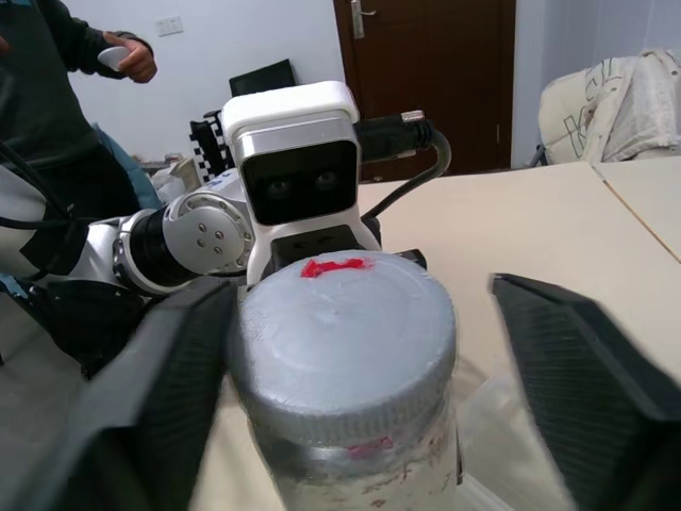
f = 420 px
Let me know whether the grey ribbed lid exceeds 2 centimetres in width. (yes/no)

Yes

